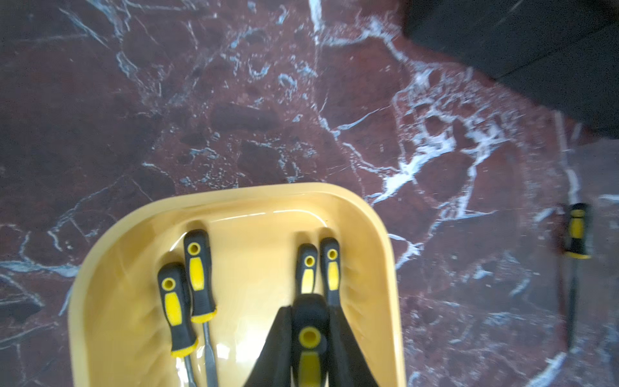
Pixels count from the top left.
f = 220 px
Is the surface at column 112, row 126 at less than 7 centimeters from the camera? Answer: No
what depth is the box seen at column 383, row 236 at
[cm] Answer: Around 13.2 centimeters
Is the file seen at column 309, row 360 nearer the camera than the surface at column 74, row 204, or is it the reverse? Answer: The file seen at column 309, row 360
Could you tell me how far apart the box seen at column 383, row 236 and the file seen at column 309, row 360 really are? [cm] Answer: Around 7.9 centimeters
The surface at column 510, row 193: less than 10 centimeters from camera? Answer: No
